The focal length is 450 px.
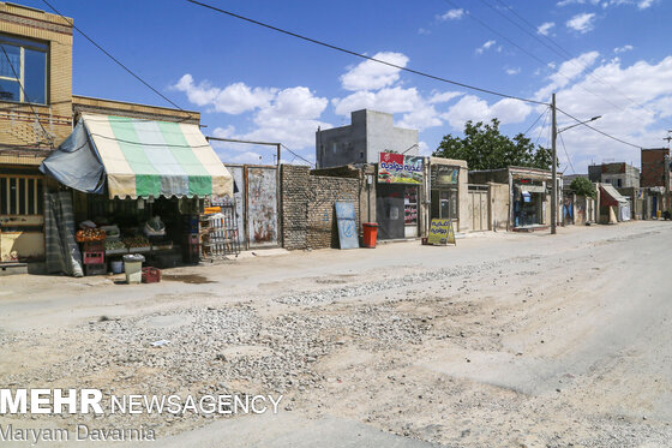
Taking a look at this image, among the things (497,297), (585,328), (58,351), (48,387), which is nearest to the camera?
(48,387)

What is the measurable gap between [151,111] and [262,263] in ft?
20.3

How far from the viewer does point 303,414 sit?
3987 mm

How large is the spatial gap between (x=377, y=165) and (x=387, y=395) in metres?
18.3

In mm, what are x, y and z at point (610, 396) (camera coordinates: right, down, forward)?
(2652, 1670, 4370)

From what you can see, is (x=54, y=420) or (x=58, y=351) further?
(x=58, y=351)

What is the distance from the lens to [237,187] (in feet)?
51.7

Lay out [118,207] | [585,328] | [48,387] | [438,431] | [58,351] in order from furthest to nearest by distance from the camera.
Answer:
[118,207] → [585,328] → [58,351] → [48,387] → [438,431]

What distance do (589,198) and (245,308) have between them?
4729 centimetres

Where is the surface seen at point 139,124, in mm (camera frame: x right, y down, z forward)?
(-6103, -3104, 14210)

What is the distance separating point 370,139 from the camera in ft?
198

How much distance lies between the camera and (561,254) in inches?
673

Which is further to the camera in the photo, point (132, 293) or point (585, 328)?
point (132, 293)

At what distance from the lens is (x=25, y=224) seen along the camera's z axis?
12.6m

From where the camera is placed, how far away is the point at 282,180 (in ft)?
60.2

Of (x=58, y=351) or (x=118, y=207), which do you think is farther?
(x=118, y=207)

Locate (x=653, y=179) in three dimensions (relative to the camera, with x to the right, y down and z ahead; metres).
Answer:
(53.17, -7.44, 75.11)

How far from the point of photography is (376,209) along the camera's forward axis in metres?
22.1

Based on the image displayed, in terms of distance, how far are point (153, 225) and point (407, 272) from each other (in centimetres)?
800

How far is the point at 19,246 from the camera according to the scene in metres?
12.5

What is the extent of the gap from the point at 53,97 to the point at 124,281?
6011 millimetres

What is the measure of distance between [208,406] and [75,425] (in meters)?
1.05

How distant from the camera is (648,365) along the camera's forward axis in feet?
17.0
